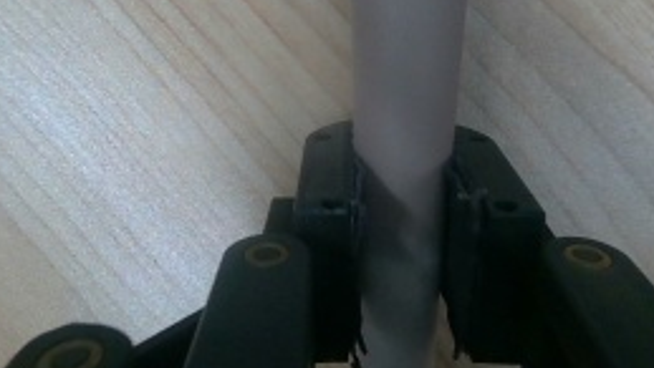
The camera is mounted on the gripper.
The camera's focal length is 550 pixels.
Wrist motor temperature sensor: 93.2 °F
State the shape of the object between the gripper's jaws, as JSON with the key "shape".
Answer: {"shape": "cylindrical"}
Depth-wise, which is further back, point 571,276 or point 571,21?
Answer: Point 571,21
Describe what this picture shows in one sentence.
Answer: A black robotic gripper has its jaws around a smooth, pale greyish rod above a light wood-grain surface.
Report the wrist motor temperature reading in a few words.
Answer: 93.2 °F
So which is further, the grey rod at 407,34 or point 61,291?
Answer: Point 61,291
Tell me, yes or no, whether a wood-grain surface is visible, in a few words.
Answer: Yes, it is visible.
